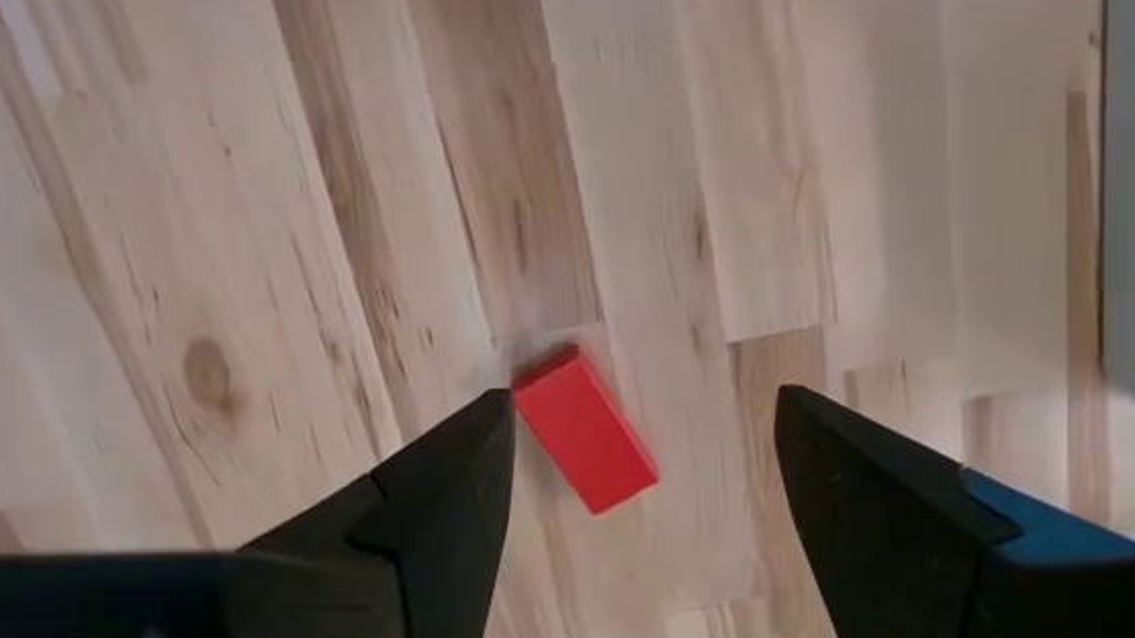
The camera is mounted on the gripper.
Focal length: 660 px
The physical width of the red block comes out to 31 mm.
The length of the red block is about 62 mm.
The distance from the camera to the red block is 248 mm.
